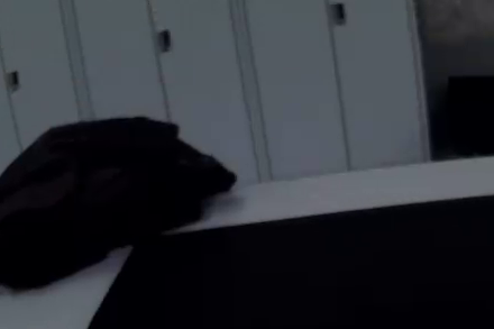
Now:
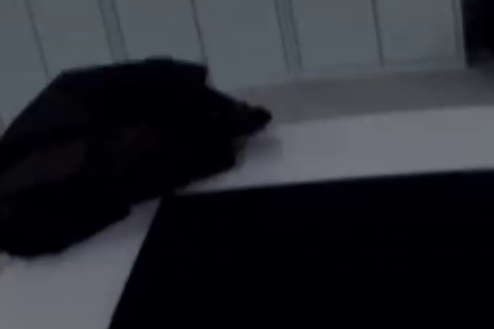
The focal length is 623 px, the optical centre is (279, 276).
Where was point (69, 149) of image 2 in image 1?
[55, 188]
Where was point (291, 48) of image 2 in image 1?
[262, 157]
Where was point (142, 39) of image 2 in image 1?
hidden
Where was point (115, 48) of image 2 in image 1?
hidden
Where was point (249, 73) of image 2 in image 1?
hidden
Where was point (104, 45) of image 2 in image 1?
hidden
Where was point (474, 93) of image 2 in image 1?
hidden
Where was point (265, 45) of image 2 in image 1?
[237, 154]
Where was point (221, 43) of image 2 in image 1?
hidden
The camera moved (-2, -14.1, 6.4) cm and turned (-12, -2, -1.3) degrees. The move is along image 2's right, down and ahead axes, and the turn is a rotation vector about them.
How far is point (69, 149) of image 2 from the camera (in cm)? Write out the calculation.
Same point in image 1: (55, 188)
Lens distortion: too large to triangulate
Estimated depth: about 71.8 cm
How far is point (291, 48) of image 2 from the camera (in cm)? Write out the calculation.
Same point in image 1: (262, 157)
Lens distortion: too large to triangulate
Estimated depth: about 334.6 cm
